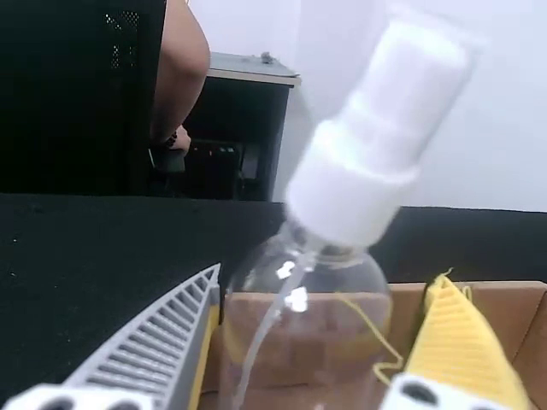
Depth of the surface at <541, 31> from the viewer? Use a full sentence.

The distance between the lens and the surface at <541, 31> is 0.72 metres.

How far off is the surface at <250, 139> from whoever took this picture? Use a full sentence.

The surface at <250, 139> lies at roughly 1.53 metres from the camera.

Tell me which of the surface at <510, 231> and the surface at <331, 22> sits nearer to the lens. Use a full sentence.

Looking at the surface at <510, 231> and the surface at <331, 22>, the camera sits closer to the surface at <510, 231>.

